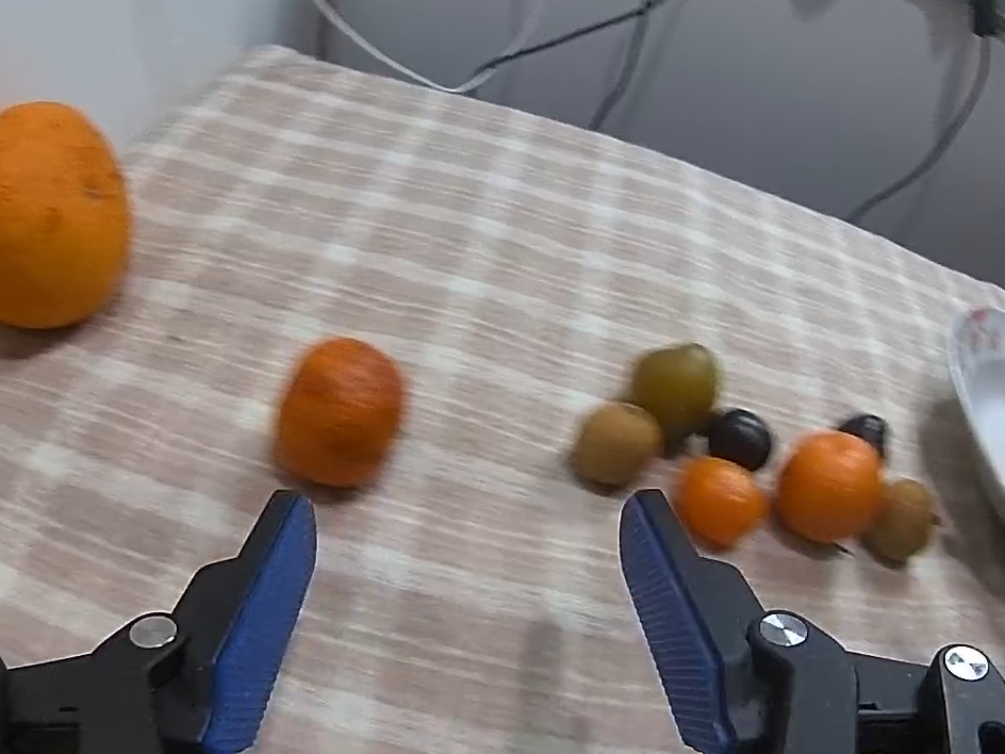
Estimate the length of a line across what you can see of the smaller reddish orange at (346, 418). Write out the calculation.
True size ≈ 3.1 cm
Opposite edges: (282, 391), (395, 440)
Size in pixels = √((395 − 282)² + (440 − 391)²) = 123 px
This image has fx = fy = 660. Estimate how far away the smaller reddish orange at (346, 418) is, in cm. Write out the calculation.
Distance from the camera = focal length × true size / size in pixels = 660 × 3.1 / 123 = 16.6 cm
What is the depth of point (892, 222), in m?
0.506
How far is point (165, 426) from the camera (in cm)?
17.3
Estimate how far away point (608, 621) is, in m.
0.159
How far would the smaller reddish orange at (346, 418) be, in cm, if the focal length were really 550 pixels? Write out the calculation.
Distance from the camera = focal length × true size / size in pixels = 550 × 3.1 / 123 = 13.9 cm
